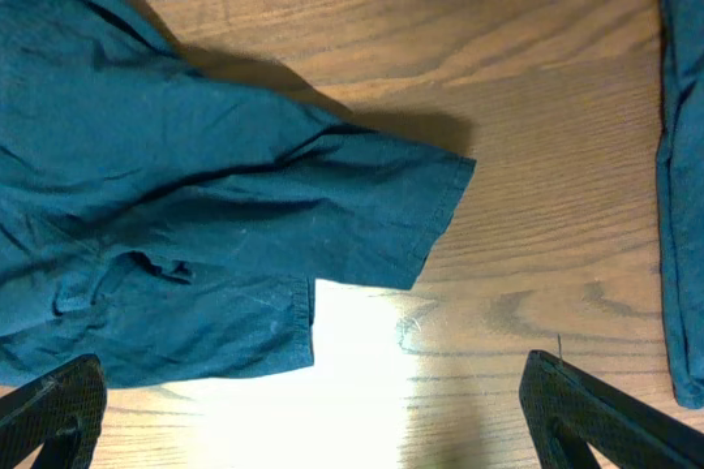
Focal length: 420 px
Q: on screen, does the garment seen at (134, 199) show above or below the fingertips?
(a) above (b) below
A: a
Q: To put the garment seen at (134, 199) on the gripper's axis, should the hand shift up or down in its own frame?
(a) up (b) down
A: b
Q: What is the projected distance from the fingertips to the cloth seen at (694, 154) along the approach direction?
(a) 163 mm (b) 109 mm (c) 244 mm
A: c
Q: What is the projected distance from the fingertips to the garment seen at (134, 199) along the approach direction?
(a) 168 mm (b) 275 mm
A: b
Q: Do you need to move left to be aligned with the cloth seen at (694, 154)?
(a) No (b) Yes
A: a
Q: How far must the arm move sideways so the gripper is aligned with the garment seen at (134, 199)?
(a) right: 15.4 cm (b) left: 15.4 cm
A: b
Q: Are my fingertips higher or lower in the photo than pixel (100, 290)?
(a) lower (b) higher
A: a
